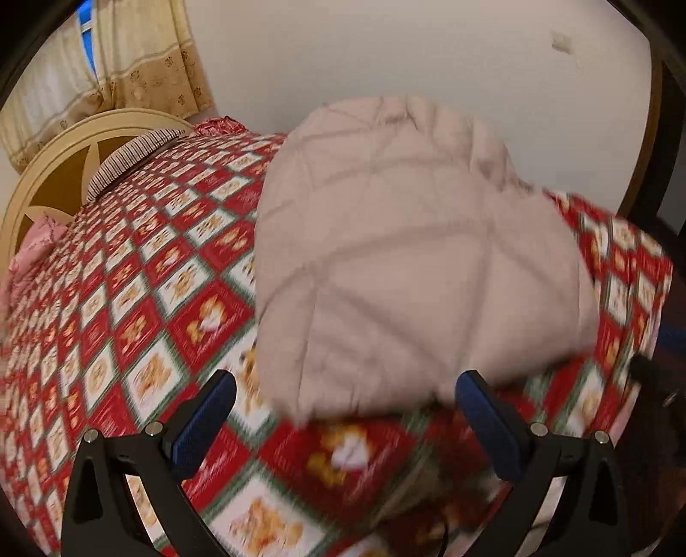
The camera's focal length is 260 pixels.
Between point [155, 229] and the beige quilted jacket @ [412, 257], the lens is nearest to the beige quilted jacket @ [412, 257].
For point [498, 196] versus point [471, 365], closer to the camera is point [471, 365].
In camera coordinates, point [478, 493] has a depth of 5 inches.
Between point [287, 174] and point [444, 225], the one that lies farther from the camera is point [287, 174].
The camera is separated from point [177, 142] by 42 inches.
